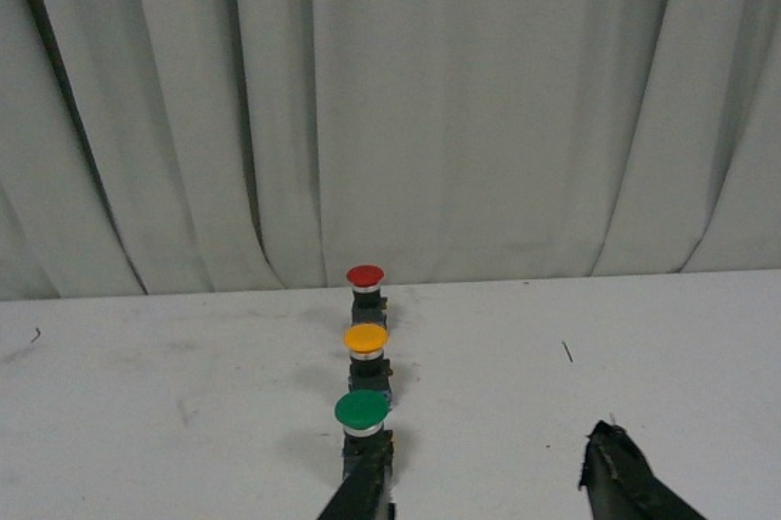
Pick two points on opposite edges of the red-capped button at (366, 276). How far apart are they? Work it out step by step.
True size ≈ 3.6 cm
Opposite edges: (347, 276), (383, 276)
Apparent size = 383 − 347 = 36 px
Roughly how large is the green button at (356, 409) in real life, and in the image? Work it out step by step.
True size ≈ 3.7 cm
Opposite edges: (336, 409), (389, 409)
Apparent size = 389 − 336 = 53 px
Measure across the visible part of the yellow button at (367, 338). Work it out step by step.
True size ≈ 3.6 cm
Opposite edges: (344, 338), (387, 338)
Apparent size = 387 − 344 = 43 px
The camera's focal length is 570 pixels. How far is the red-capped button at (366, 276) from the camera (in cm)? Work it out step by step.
Distance from the camera = focal length × true size / apparent size = 570 × 3.6 / 36 = 57.0 cm
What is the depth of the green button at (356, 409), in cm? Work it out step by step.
Distance from the camera = focal length × true size / apparent size = 570 × 3.7 / 53 = 39.8 cm
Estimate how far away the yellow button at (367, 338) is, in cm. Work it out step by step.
Distance from the camera = focal length × true size / apparent size = 570 × 3.6 / 43 = 47.7 cm
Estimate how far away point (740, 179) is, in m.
0.640
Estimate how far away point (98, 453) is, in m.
0.479
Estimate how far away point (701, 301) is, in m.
0.666
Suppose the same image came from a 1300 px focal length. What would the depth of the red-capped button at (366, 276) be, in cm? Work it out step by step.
Distance from the camera = focal length × true size / apparent size = 1300 × 3.6 / 36 = 130.0 cm
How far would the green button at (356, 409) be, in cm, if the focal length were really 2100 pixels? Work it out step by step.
Distance from the camera = focal length × true size / apparent size = 2100 × 3.7 / 53 = 146.6 cm
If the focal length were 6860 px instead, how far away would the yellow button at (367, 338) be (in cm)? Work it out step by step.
Distance from the camera = focal length × true size / apparent size = 6860 × 3.6 / 43 = 574.3 cm
